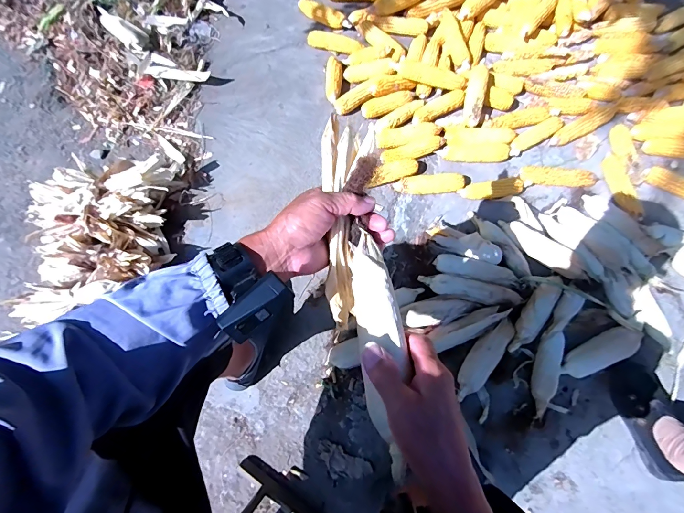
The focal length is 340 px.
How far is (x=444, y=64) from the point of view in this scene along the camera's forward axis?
1.097 metres

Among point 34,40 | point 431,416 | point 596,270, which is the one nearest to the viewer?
point 431,416

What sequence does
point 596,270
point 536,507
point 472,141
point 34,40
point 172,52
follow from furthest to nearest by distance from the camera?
point 34,40, point 172,52, point 472,141, point 596,270, point 536,507

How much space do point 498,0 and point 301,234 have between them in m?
1.315

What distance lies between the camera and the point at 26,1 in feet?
4.120

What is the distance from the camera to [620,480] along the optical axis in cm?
77.6

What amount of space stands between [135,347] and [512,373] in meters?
0.820

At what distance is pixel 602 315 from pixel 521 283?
0.206 metres

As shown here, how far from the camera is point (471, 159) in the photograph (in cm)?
101.2

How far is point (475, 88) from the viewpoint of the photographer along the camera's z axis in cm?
101.5

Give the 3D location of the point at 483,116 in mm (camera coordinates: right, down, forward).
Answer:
(432, -428, 1047)

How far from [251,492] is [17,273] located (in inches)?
33.29

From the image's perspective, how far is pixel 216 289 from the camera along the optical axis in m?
0.323

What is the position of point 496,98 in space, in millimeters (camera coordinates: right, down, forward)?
(479, -492, 1062)

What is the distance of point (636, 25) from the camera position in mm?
1156

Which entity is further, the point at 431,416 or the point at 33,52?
the point at 33,52

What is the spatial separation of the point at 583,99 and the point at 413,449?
1.221m

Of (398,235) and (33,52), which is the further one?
(33,52)

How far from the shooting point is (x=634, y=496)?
0.776 m

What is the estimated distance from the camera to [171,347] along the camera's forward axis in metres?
0.309

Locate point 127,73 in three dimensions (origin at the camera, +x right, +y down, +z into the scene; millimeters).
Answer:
(-678, -580, 1082)

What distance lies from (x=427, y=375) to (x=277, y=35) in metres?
1.248

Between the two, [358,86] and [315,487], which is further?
[358,86]
